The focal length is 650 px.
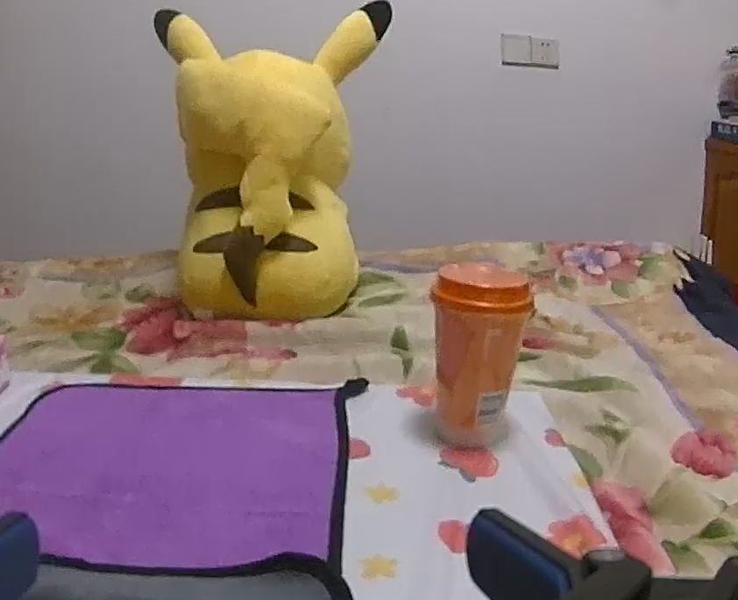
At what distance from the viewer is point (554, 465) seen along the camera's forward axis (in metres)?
0.49

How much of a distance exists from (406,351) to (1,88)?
1.61 meters

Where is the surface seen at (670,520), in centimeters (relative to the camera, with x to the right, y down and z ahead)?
(23.8, 15.9, 43.8)

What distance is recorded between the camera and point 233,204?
80.1 cm

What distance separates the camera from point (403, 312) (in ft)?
2.81

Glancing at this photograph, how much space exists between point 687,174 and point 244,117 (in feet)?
5.19

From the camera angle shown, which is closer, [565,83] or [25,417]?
[25,417]

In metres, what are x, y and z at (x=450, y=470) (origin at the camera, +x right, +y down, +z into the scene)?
(0.064, 0.127, 0.477)

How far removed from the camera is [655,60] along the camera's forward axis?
1.72 meters

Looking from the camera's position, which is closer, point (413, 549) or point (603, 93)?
point (413, 549)

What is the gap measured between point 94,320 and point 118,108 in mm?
1086

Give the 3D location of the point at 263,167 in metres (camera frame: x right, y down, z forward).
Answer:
(-0.122, -0.159, 0.753)

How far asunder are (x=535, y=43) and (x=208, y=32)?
914 millimetres

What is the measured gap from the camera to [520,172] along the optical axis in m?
1.82

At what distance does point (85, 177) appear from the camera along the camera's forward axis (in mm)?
1759

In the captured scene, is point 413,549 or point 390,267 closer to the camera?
point 413,549

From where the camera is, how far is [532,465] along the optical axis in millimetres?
488

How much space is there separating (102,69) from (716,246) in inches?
73.67

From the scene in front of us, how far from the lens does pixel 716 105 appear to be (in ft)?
5.74

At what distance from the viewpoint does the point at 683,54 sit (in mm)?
1706

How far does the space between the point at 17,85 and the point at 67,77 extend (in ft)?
0.55

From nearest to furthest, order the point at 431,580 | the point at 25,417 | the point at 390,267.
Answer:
the point at 431,580
the point at 25,417
the point at 390,267

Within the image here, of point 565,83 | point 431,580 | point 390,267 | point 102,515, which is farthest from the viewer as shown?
point 565,83
